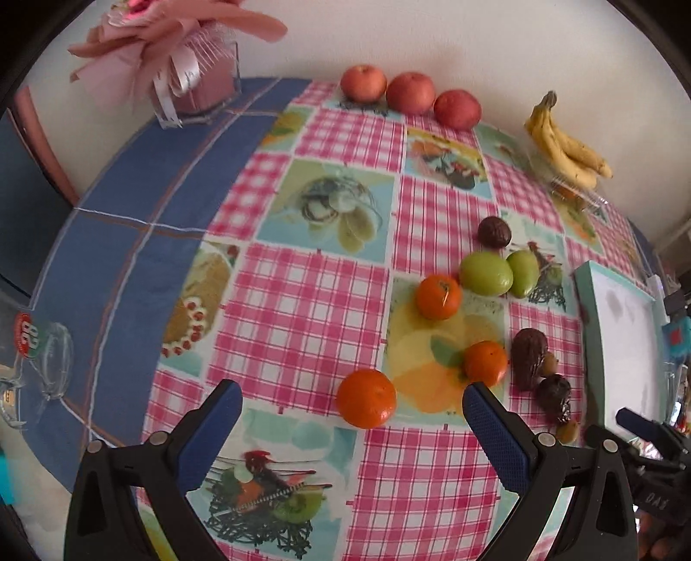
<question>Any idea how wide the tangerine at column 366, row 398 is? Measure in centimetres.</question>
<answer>4 cm.</answer>
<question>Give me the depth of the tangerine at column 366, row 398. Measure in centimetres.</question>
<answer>15 cm.</answer>
